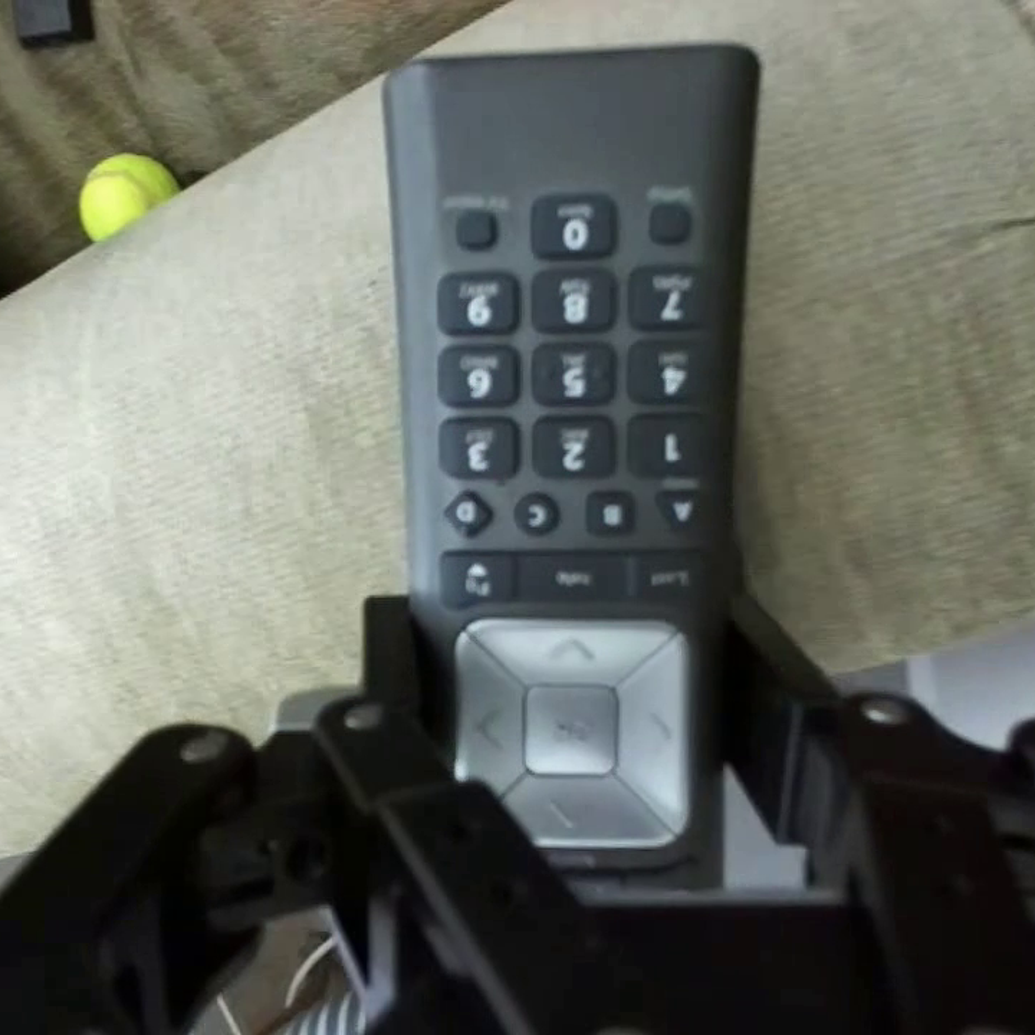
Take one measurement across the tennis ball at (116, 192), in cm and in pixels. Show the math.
True size ≈ 6.0 cm
Endpoints: (81, 216), (159, 164)
Apparent size = √((159 − 81)² + (216 − 164)²) = 94 px
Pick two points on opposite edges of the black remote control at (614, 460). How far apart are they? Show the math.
True size ≈ 4.6 cm
Endpoints: (405, 453), (731, 465)
Apparent size = √((731 − 405)² + (465 − 453)²) = 326 px
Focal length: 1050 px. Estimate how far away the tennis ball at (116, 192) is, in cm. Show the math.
Distance from the camera = focal length × true size ÷ apparent size = 1050 × 6.0 ÷ 94 = 67.0 cm
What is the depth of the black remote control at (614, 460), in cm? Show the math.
Distance from the camera = focal length × true size ÷ apparent size = 1050 × 4.6 ÷ 326 = 14.8 cm
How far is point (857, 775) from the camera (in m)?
0.109
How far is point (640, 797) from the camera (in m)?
0.155
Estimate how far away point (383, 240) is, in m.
0.364
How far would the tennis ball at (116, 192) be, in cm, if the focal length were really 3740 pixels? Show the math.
Distance from the camera = focal length × true size ÷ apparent size = 3740 × 6.0 ÷ 94 = 238.7 cm
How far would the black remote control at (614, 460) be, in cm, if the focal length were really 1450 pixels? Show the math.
Distance from the camera = focal length × true size ÷ apparent size = 1450 × 4.6 ÷ 326 = 20.5 cm
